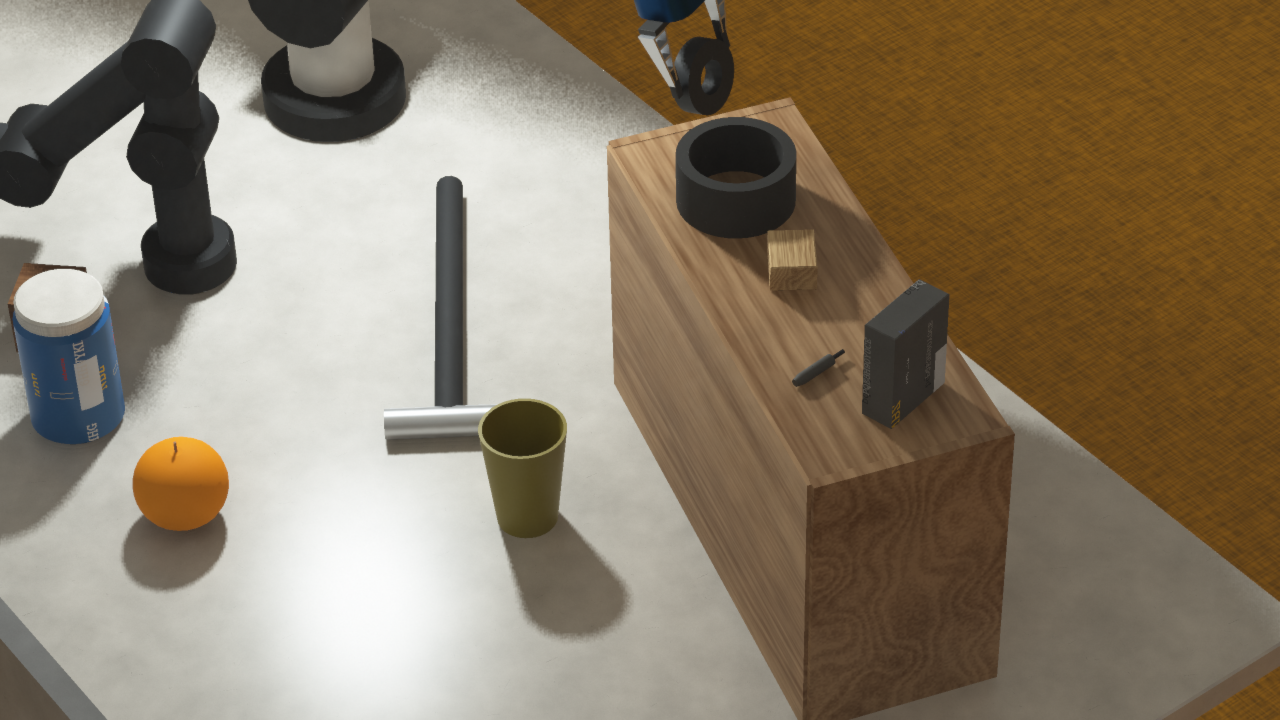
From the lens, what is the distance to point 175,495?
2.852 metres

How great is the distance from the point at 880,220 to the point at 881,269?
5.054ft

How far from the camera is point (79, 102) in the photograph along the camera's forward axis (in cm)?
302.9

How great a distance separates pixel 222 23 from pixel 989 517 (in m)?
1.153

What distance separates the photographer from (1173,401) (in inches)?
157.71

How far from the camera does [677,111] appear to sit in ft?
14.554

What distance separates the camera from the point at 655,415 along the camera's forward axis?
291.9 cm

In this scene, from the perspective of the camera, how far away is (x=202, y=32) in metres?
2.983

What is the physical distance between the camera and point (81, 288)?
2924mm

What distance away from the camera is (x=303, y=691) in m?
2.761

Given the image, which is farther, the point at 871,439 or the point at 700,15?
the point at 700,15

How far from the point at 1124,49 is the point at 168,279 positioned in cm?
178.8

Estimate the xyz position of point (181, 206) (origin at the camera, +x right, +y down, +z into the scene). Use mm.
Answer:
(-409, -137, 3081)

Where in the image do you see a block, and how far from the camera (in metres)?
(792, 260), 2.702 metres

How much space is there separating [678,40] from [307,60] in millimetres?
1341

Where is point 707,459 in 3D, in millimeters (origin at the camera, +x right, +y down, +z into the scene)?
(55, 81, 2795)

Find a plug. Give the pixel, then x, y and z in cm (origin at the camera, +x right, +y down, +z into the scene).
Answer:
(816, 369), at (13.4, 0.7, 263.0)

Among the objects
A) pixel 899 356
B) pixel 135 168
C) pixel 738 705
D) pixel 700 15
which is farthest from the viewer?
pixel 700 15

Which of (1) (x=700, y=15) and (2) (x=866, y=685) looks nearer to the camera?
(2) (x=866, y=685)
